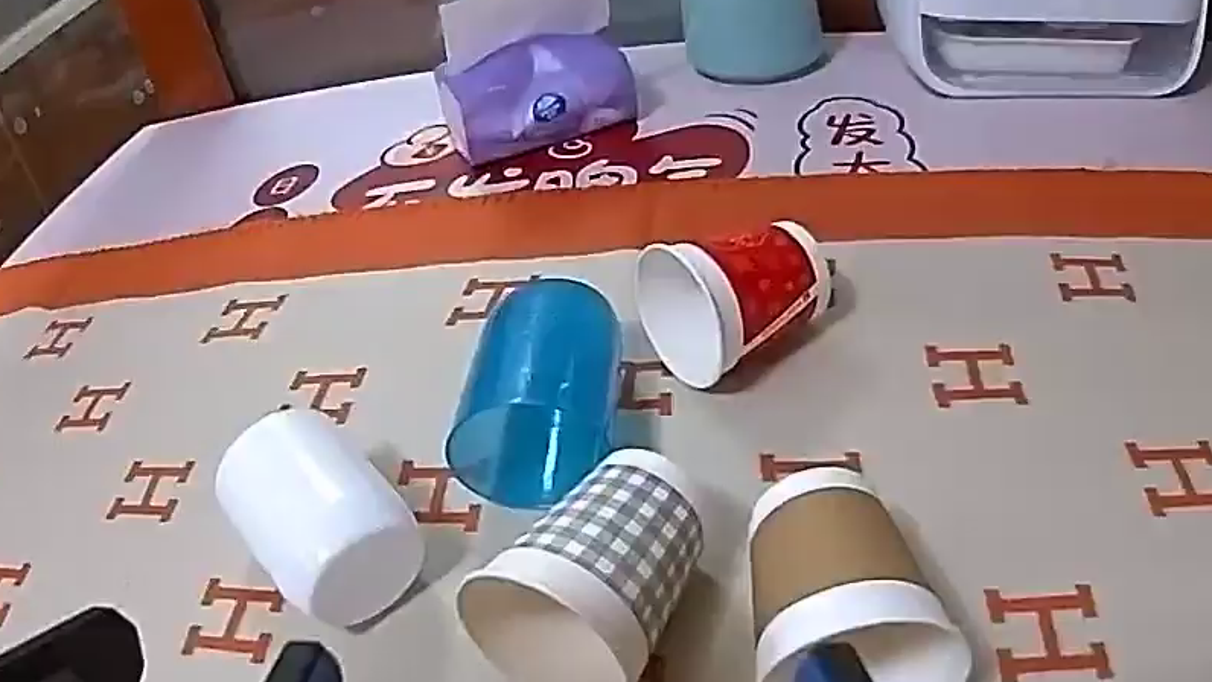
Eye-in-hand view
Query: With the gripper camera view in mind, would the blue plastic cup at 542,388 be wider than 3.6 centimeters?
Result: yep
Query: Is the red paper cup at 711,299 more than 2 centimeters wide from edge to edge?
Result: yep
